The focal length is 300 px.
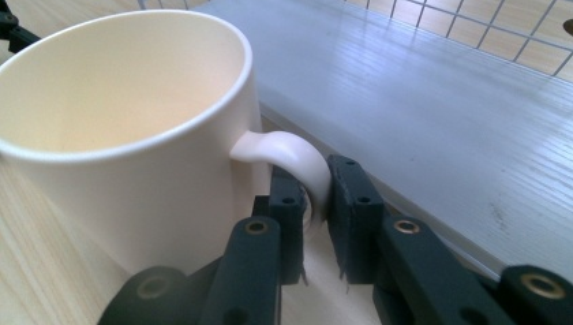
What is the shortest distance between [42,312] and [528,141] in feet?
0.865

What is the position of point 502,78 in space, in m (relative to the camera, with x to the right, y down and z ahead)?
(0.148, -0.057, 0.201)

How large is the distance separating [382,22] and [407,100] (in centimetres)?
10.6

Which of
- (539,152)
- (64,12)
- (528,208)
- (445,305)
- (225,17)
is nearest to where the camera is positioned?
(445,305)

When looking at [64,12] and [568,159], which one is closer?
[568,159]

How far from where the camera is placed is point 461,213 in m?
0.139

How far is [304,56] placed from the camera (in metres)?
0.226

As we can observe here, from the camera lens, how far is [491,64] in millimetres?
211

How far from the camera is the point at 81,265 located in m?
0.150

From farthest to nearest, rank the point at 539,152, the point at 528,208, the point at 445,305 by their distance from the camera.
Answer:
the point at 539,152 → the point at 528,208 → the point at 445,305

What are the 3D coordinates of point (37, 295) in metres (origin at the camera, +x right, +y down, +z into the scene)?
(-0.120, 0.064, 0.142)

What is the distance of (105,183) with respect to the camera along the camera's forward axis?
0.064m

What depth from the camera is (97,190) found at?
0.214 feet

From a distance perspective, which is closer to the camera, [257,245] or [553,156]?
[257,245]

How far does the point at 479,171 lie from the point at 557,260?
1.92 inches

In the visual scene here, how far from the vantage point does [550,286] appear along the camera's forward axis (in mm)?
53

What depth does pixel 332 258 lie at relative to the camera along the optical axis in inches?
5.66

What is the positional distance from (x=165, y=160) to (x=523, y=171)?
0.173 m

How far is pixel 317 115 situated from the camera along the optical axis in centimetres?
18.4

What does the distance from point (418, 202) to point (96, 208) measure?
13.1cm

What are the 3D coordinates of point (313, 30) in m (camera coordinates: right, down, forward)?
(0.022, -0.112, 0.251)

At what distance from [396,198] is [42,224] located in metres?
0.194

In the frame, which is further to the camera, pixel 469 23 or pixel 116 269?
pixel 469 23
